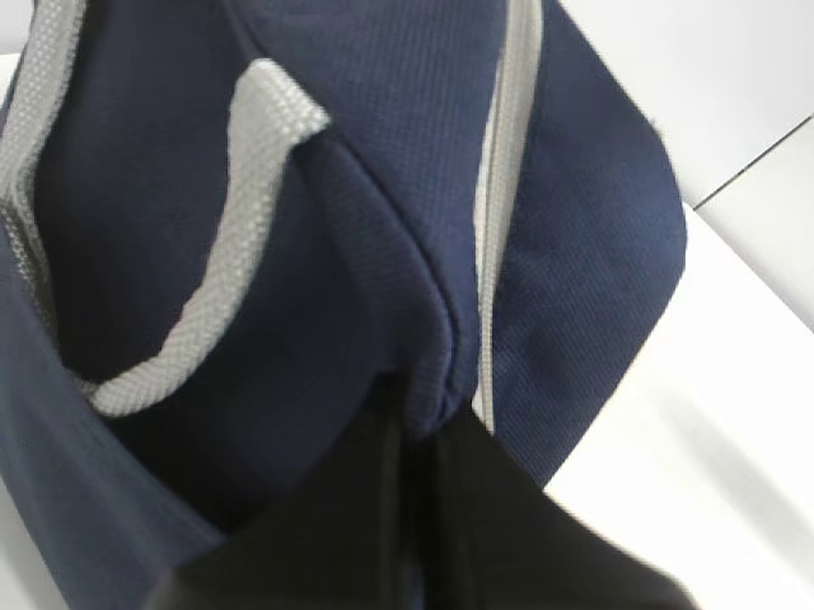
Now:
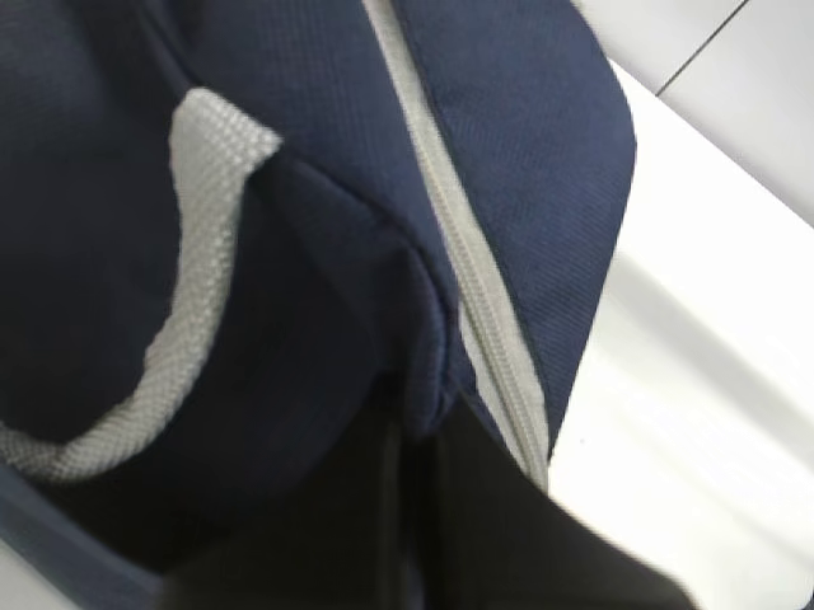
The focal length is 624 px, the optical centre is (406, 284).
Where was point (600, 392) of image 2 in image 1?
[622, 497]
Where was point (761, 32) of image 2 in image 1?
[804, 164]
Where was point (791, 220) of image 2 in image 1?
out of view
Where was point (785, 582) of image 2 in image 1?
out of view
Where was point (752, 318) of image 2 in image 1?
[775, 441]
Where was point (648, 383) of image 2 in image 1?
[669, 494]
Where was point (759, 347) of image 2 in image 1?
[781, 472]
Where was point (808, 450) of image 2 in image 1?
out of view
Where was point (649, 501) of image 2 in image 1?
out of view
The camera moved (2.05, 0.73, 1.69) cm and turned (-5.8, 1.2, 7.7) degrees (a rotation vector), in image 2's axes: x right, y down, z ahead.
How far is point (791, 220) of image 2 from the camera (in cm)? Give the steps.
Same point in image 1: out of view, so can't triangulate
Estimated depth ≈ 65.2 cm
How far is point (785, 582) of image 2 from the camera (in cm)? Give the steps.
Same point in image 1: out of view, so can't triangulate
Estimated depth ≈ 37.7 cm
